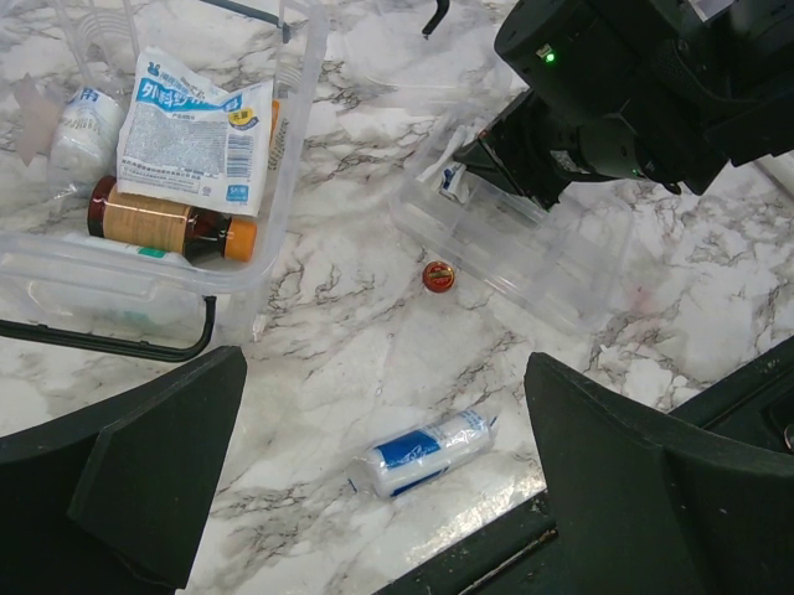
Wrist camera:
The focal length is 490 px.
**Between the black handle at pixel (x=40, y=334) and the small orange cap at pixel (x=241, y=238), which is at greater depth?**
I think the small orange cap.

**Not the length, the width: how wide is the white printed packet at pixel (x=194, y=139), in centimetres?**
My estimate is 8.8cm.

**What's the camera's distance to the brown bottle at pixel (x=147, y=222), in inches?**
Approximately 12.0in.

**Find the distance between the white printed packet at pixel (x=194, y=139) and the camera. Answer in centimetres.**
It's about 31.7cm away.

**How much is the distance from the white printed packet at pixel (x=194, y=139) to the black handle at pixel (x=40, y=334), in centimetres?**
Straight line: 15.3cm.

